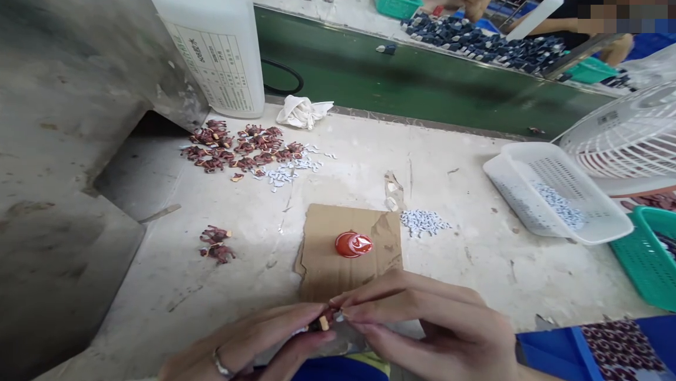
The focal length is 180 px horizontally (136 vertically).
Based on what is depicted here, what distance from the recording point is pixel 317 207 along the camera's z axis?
0.781ft

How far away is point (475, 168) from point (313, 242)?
0.35 m

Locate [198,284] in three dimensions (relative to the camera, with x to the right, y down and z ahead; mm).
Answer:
(-137, 121, 169)

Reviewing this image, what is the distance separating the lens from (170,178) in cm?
20.2

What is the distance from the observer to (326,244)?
0.22m

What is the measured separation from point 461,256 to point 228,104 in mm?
413

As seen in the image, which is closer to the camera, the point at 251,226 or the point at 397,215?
the point at 251,226

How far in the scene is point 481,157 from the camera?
1.249 feet

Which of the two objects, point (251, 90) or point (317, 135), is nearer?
point (251, 90)

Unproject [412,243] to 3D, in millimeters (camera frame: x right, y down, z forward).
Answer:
(99, 93, 255)

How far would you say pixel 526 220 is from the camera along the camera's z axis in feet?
1.05

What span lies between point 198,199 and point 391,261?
0.822 ft

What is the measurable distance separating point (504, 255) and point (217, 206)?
40.6 centimetres

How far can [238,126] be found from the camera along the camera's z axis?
25.2 cm

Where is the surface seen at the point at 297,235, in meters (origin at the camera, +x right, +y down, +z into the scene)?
(-0.049, 0.071, 0.215)

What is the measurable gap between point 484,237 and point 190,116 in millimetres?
461

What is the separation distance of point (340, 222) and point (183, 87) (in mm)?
268

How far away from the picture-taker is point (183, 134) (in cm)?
22.5

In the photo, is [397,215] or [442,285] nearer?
[442,285]

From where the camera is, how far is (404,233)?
0.843ft

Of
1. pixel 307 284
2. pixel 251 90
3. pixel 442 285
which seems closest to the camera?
pixel 442 285

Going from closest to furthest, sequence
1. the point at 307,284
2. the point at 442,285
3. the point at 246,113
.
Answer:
the point at 442,285 < the point at 307,284 < the point at 246,113

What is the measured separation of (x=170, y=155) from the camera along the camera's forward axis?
0.696 feet
